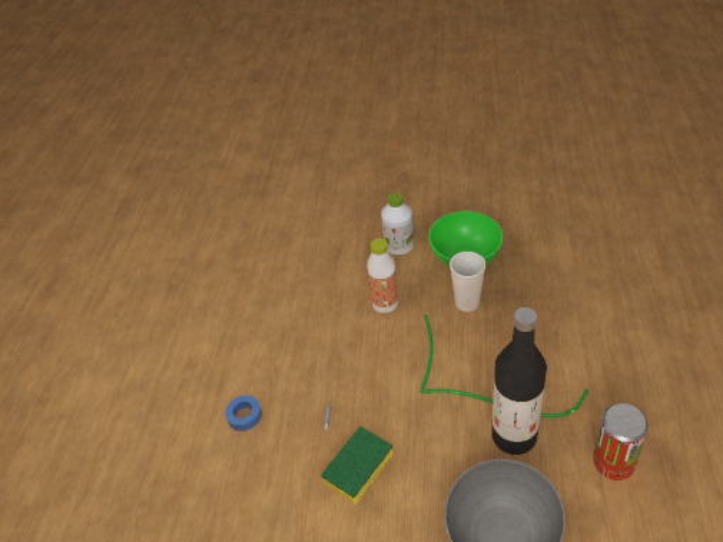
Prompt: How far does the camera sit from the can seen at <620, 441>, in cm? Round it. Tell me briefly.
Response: I'd say 102 centimetres.

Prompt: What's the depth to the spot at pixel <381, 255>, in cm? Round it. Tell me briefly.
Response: About 129 centimetres from the camera.

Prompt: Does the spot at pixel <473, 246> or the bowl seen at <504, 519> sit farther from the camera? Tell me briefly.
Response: It's the spot at pixel <473, 246>.

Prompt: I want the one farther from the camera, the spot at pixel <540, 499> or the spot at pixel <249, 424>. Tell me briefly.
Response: The spot at pixel <249, 424> is further.

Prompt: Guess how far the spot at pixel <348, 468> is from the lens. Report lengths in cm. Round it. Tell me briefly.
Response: Looks like 114 centimetres.

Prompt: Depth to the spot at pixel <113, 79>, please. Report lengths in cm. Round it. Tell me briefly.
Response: Close to 208 centimetres.

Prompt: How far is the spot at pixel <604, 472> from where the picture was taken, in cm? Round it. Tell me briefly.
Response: 110 centimetres from the camera.

